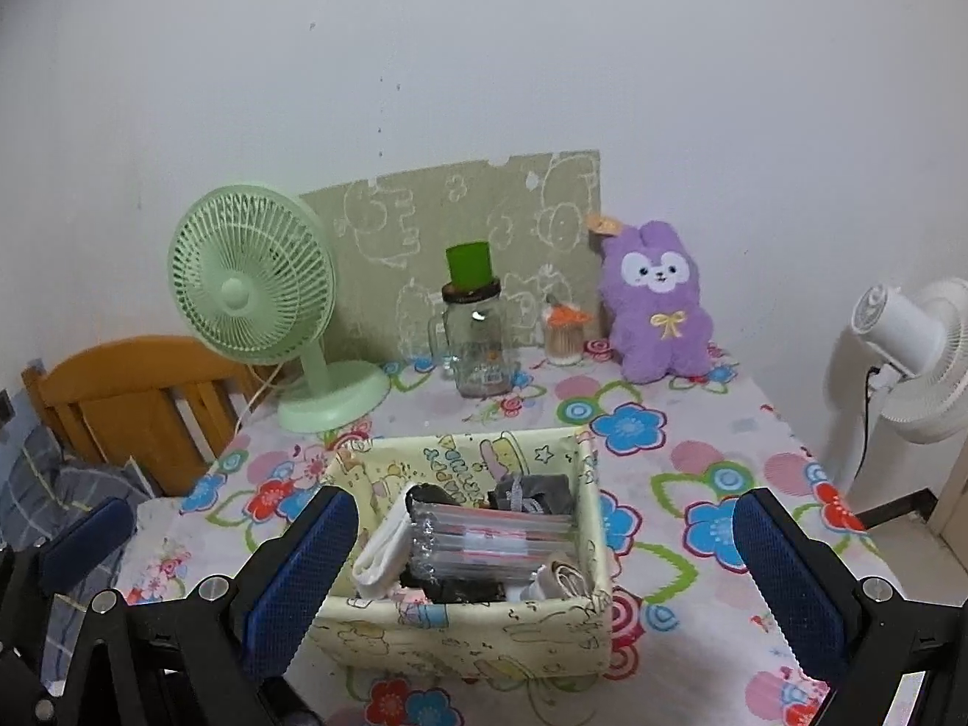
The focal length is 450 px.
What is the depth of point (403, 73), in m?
0.504
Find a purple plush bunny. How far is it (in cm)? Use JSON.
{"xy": [659, 307], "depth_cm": 54.5}
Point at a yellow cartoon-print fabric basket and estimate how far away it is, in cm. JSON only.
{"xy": [460, 638], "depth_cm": 21.1}
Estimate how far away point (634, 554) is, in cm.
33.1
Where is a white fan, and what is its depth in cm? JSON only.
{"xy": [916, 359], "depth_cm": 53.3}
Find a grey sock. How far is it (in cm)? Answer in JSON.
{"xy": [534, 491], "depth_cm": 29.6}
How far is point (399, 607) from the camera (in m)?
0.198
